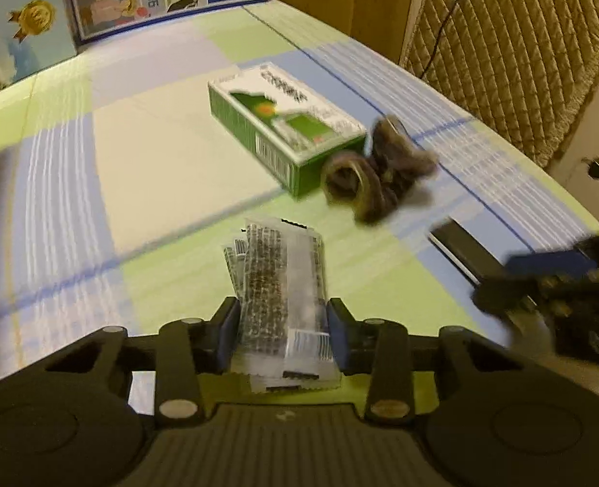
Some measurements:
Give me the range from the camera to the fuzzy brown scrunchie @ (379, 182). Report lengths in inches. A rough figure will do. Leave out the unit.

8

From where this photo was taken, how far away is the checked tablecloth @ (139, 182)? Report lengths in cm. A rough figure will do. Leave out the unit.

22

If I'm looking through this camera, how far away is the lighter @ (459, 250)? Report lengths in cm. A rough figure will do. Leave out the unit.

19

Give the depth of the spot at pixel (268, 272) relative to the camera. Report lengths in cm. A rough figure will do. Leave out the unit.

15

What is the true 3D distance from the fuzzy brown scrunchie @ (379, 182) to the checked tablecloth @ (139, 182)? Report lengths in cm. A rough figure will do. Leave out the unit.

15

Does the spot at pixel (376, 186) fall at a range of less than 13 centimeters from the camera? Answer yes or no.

no

